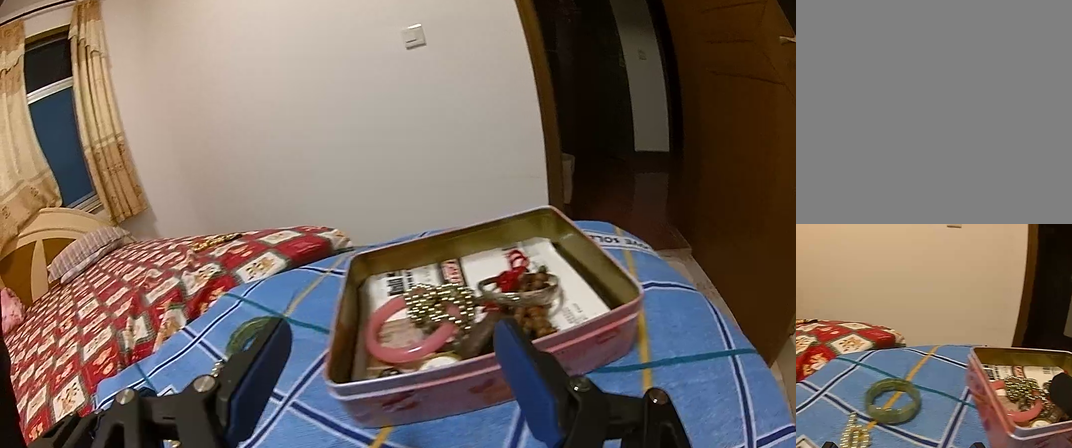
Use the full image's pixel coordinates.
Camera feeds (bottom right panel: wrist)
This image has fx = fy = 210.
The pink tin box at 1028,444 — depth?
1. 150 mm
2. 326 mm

1.

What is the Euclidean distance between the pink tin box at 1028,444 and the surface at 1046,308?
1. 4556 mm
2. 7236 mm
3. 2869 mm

3.

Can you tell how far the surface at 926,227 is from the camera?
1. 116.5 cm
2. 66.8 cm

1.

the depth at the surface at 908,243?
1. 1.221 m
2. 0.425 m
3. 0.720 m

1.

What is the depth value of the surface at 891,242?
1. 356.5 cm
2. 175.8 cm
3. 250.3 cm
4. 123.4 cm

4.

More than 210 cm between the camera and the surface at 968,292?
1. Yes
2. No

2.

